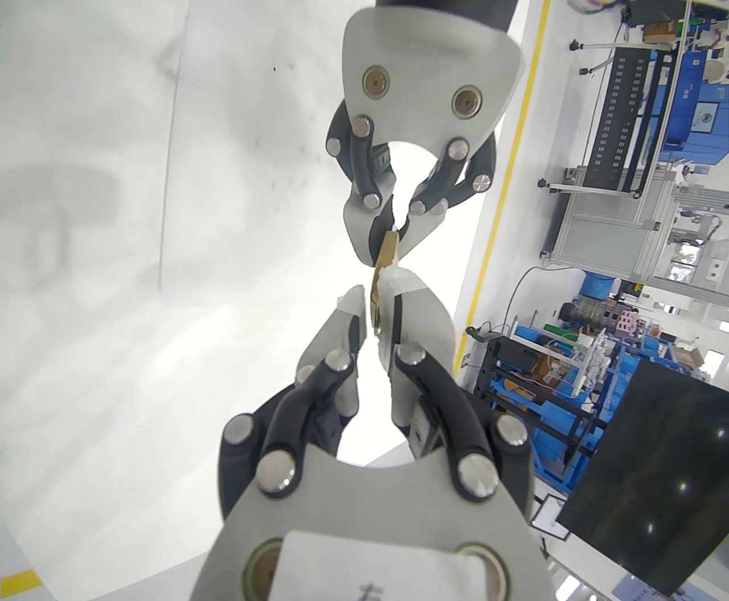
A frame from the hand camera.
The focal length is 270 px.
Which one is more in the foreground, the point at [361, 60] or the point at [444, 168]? The point at [361, 60] is nearer the lens.
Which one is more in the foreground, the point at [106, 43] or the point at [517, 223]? The point at [106, 43] is nearer the lens.
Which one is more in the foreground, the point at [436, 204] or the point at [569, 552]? The point at [436, 204] is nearer the lens.
